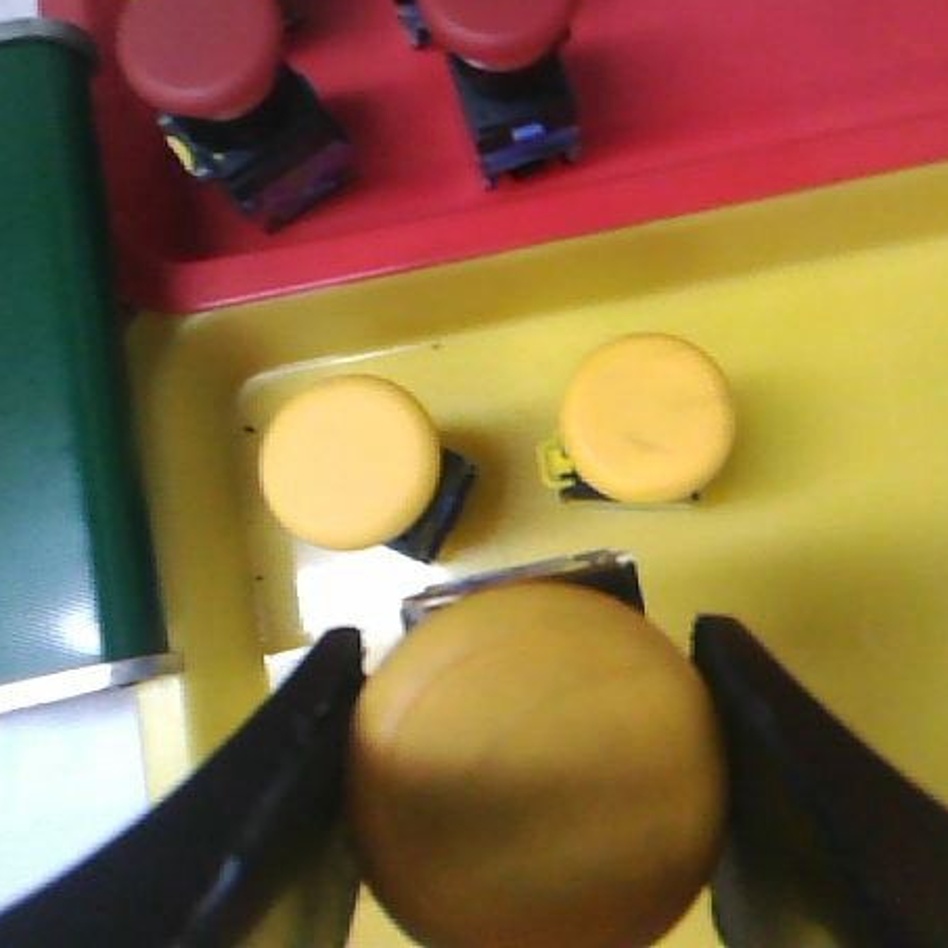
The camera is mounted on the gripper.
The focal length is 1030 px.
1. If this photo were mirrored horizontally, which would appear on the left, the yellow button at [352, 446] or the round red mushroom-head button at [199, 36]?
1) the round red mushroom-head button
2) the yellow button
2
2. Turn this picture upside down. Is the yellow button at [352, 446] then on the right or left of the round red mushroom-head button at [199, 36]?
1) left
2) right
1
